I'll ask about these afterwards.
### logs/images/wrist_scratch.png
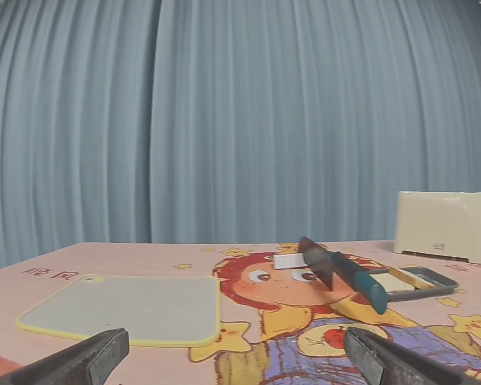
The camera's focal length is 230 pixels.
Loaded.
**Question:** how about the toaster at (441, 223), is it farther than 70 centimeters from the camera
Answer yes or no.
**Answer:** No

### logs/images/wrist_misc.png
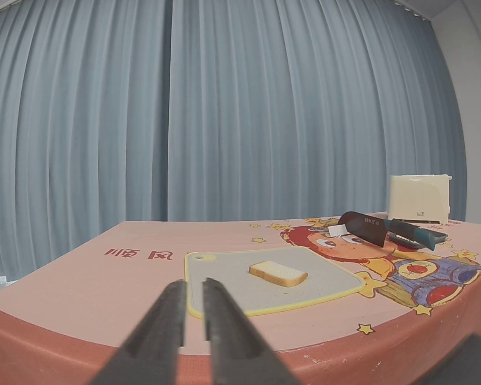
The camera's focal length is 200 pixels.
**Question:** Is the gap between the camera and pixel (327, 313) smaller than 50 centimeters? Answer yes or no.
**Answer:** Yes

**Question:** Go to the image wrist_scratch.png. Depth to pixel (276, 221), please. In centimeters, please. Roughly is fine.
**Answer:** 120 centimeters

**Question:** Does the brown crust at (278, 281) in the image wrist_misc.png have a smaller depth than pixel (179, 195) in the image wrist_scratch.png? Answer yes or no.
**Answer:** Yes

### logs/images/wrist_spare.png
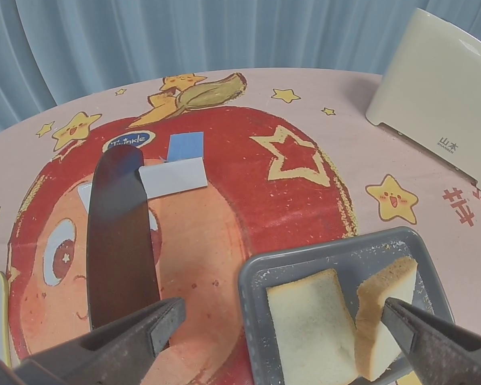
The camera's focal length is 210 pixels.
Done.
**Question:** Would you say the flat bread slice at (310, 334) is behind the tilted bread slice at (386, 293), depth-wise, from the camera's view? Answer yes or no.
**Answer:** Yes

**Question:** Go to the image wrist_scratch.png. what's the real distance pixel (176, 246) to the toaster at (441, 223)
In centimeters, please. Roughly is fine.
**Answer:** 70 centimeters

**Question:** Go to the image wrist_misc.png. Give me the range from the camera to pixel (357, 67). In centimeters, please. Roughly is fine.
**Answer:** 140 centimeters

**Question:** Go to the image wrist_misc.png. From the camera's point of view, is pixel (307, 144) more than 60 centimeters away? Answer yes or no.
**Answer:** Yes

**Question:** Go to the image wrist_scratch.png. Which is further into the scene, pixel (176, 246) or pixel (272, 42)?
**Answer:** Pixel (272, 42)

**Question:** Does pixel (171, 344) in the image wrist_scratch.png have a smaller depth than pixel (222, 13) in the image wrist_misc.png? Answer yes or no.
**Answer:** Yes

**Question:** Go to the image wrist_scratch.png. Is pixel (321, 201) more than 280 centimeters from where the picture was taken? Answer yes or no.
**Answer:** No

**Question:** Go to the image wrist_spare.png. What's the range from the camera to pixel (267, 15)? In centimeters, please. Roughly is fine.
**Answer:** 64 centimeters

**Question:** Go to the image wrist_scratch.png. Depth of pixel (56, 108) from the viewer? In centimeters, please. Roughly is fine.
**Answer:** 118 centimeters

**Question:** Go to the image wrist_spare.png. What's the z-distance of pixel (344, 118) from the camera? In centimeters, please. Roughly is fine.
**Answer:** 25 centimeters

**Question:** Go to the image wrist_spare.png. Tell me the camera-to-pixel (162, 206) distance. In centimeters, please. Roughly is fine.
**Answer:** 18 centimeters

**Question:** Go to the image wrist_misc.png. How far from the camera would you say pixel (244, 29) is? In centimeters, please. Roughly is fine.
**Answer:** 121 centimeters

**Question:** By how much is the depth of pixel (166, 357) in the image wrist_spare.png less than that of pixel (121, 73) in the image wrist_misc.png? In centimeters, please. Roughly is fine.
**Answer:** 93 centimeters

